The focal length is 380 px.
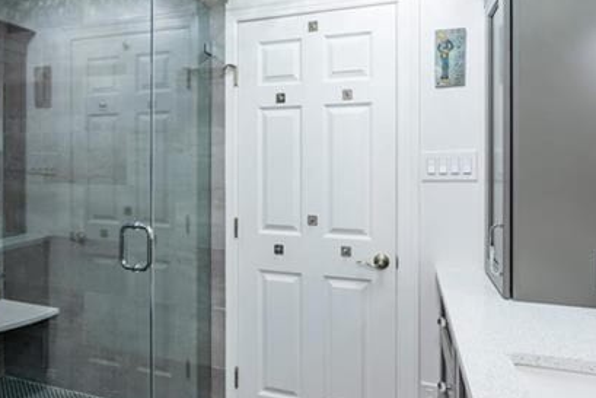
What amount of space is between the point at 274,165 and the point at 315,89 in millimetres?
435

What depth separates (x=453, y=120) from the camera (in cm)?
167

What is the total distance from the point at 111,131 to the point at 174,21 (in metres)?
0.63

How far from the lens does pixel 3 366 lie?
1940 mm

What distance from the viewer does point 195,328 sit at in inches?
83.6

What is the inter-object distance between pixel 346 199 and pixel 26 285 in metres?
1.57

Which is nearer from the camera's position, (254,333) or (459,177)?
(459,177)

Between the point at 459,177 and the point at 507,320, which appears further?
the point at 459,177

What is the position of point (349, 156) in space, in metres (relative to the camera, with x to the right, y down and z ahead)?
(0.25, -0.21, 1.82)

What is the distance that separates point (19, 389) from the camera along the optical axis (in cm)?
194

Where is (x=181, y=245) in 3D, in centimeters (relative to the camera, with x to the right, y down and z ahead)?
(-60, 23, 203)

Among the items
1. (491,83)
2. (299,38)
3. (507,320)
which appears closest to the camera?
(507,320)

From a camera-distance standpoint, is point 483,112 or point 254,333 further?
point 254,333

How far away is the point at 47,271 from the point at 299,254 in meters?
1.22

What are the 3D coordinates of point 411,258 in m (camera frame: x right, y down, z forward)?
(0.53, 0.27, 1.77)

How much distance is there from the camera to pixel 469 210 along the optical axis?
169cm

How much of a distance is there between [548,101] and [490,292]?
706 mm

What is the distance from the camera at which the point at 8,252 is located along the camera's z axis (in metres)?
1.82

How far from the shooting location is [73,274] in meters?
1.93

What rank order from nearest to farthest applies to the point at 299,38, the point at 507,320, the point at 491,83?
the point at 507,320
the point at 491,83
the point at 299,38

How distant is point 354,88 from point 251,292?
117cm

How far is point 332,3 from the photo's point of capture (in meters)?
1.76

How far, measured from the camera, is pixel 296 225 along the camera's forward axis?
1.94 m
